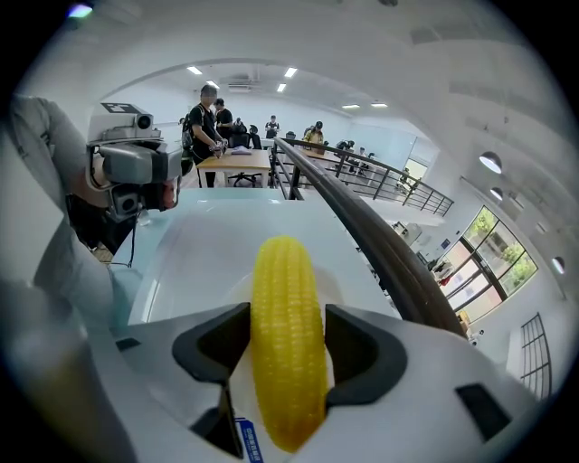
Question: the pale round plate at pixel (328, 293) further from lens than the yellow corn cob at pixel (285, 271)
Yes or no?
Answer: Yes

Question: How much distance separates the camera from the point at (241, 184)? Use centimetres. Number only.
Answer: 247.9

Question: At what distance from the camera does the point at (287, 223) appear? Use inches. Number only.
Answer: 9.1

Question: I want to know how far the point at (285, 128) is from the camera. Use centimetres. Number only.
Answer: 481.9

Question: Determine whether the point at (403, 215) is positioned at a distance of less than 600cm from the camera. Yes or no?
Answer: Yes

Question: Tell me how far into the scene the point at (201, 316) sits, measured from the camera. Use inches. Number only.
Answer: 2.7

